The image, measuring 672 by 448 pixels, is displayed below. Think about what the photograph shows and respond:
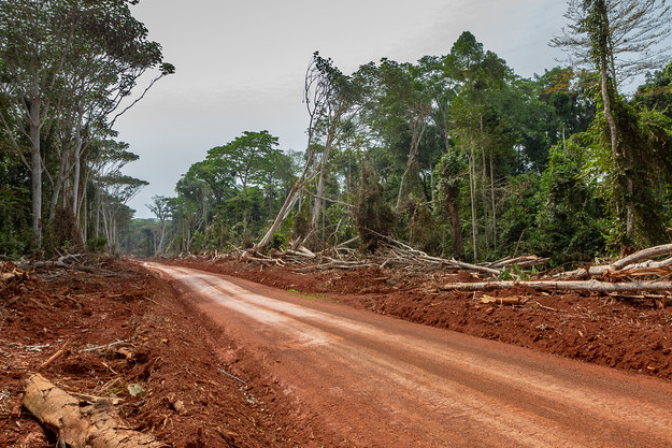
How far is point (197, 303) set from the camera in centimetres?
1167

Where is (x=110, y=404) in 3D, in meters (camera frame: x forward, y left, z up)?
(3.14, 1.55, -1.24)

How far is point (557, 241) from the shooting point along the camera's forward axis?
19.2 m

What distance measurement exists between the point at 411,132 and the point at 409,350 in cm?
2856

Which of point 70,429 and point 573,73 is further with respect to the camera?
point 573,73

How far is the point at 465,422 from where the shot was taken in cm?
344

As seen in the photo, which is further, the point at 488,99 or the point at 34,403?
the point at 488,99

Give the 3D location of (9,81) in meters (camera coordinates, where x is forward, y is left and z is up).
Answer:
(20.47, 14.97, 6.66)

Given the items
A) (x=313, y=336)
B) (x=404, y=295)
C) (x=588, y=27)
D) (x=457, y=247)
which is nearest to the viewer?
(x=313, y=336)

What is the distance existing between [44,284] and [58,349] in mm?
6102

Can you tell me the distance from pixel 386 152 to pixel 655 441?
32.7 meters

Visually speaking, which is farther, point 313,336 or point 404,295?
point 404,295

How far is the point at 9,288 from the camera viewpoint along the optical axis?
24.7ft

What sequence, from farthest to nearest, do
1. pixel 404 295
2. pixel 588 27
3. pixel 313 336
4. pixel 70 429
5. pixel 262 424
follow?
1. pixel 588 27
2. pixel 404 295
3. pixel 313 336
4. pixel 262 424
5. pixel 70 429

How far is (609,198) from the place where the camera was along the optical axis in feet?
46.5

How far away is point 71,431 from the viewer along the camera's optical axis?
2740 millimetres

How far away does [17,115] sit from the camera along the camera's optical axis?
2259 cm

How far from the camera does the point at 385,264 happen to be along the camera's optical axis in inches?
544

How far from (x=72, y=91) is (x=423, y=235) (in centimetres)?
1831

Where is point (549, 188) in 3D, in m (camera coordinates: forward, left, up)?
(19.33, -9.85, 1.67)

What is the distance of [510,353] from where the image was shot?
5323 mm

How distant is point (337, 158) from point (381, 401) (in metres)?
25.3

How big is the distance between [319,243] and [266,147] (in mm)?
21693
